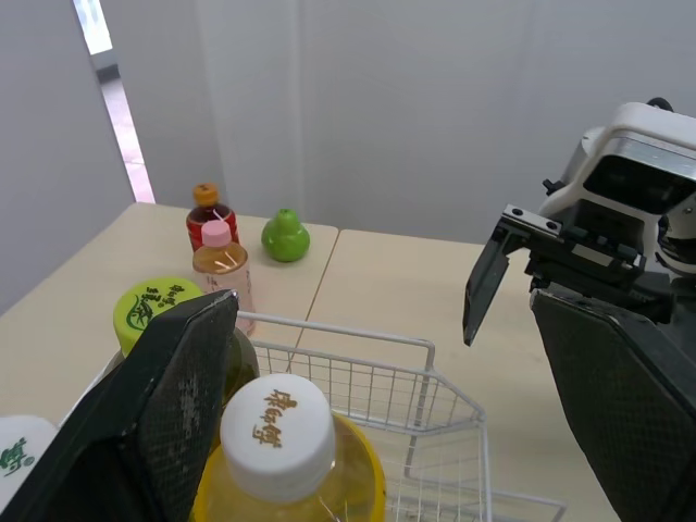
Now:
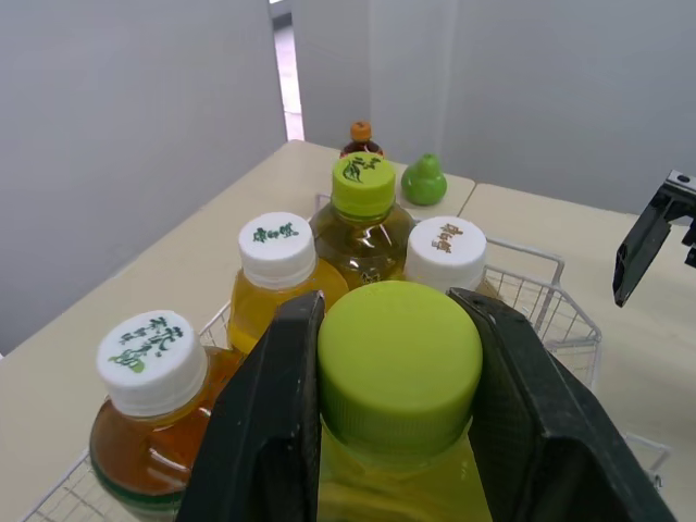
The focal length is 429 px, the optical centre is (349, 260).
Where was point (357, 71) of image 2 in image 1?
[201, 124]
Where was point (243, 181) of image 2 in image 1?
[77, 258]
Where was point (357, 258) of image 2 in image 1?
hidden
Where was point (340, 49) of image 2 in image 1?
[180, 103]
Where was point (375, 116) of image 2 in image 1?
[229, 169]
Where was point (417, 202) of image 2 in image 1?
[280, 259]
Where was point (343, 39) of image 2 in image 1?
[181, 93]
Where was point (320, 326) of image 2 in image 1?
on the gripper
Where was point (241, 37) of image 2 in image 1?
[57, 94]
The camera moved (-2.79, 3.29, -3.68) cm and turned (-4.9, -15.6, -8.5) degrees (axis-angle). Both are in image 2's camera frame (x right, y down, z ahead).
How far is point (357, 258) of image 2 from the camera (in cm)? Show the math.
Match in image 1: hidden, so can't triangulate
Depth by eye ~ 21.2 cm
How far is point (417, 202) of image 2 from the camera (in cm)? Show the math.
Match in image 1: (280, 259)
Lens distortion: small
Without the rotation = (280, 259) rotated by (4.9, 15.6, 8.5) degrees = (401, 221)
Shift in y = 221 - 202 = 19 px
Pixels from centre = 221 - 260 = -39 px
Depth = (focal length * move down - pixels from centre * move ahead) / shift = (429 * 3.29 - (-39) * (-3.68)) / 19 = (1411.41 - 143.52) / 19 = 1267.89 / 19 = 66.7 cm
